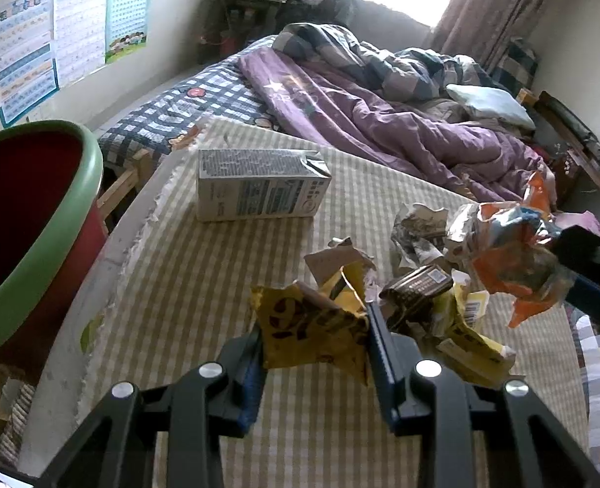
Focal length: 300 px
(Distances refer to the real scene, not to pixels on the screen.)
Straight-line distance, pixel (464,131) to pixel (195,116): 99.3 cm.
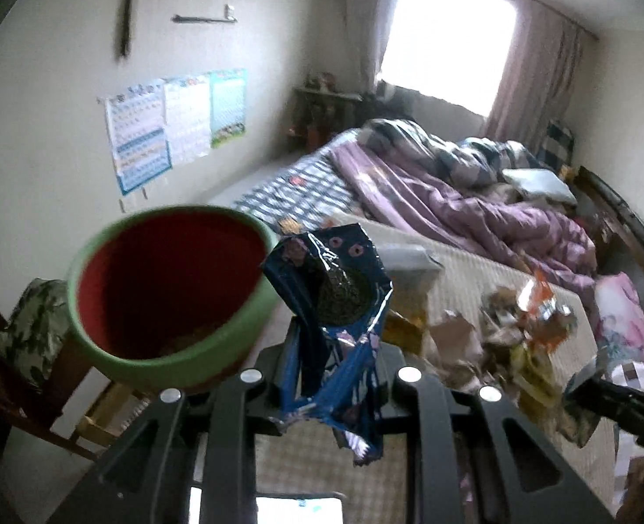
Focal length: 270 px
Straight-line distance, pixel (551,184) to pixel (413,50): 183.7 cm.
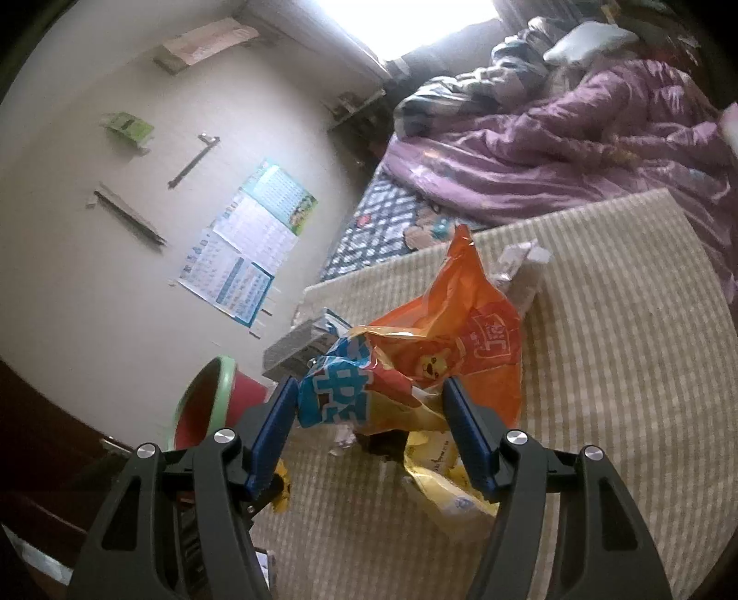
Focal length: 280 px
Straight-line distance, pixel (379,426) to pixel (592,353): 15.7 cm.
